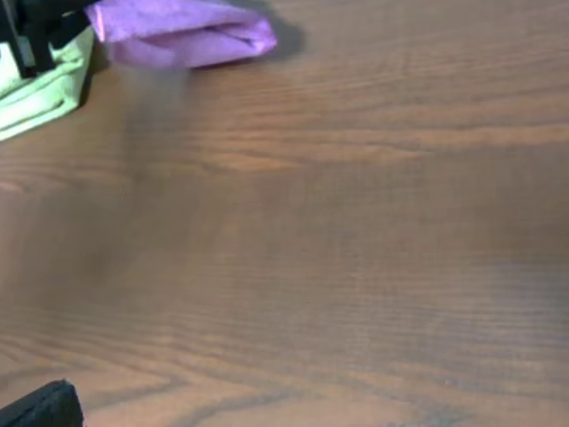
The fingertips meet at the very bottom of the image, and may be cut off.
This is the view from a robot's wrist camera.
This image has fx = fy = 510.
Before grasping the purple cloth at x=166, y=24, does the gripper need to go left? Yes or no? Yes
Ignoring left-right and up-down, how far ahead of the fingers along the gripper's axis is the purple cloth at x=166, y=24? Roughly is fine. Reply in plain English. Projected onto the approach axis, the distance from the fingertips to the purple cloth at x=166, y=24 comes to 0.39 metres.
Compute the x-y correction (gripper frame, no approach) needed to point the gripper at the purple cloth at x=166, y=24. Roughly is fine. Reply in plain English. To center the purple cloth at x=166, y=24 on the tool axis, the gripper moves 0.13 metres to the left and 0.05 metres up.
